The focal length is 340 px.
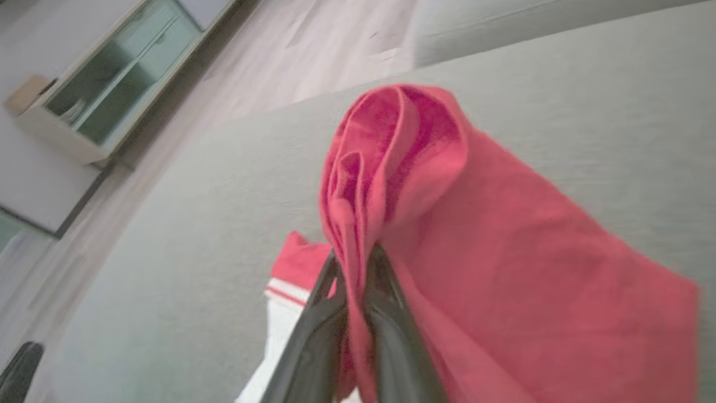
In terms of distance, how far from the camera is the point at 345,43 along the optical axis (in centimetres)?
144.8

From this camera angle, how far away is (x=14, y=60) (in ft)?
5.190

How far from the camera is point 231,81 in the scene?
1.888 metres

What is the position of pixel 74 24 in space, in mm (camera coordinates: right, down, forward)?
(-1525, -954, 1783)

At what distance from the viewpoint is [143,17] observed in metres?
1.882

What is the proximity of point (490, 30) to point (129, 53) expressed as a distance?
205.5 cm

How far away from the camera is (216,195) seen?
428 mm

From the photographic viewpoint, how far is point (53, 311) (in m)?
1.326

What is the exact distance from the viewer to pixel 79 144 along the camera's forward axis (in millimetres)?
1707

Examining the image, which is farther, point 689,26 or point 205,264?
point 205,264

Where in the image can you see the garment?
(495, 261)

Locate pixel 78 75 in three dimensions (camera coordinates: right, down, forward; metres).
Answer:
(-1.425, -0.644, 1.688)

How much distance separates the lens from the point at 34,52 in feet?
5.405

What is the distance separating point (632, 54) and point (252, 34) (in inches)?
91.95

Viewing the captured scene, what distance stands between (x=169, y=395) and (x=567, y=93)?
0.421m

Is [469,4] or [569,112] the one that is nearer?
[569,112]

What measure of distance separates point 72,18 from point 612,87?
247.4cm

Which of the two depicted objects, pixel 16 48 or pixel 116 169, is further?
pixel 116 169
